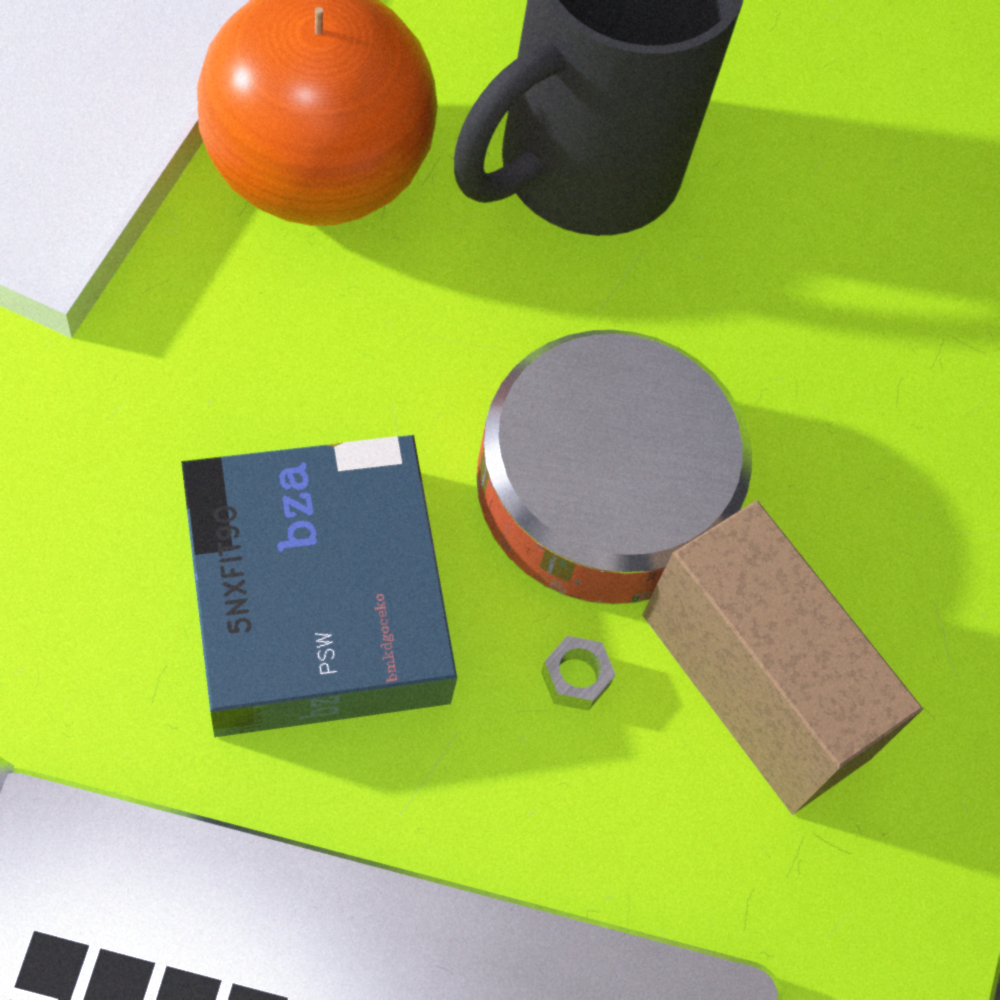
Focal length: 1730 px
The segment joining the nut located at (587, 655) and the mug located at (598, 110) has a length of 173 mm.
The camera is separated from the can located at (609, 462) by 534 mm.
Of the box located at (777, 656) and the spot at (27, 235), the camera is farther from the spot at (27, 235).
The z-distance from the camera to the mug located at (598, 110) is 550 mm.
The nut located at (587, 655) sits 538 mm from the camera.
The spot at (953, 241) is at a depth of 627 mm.
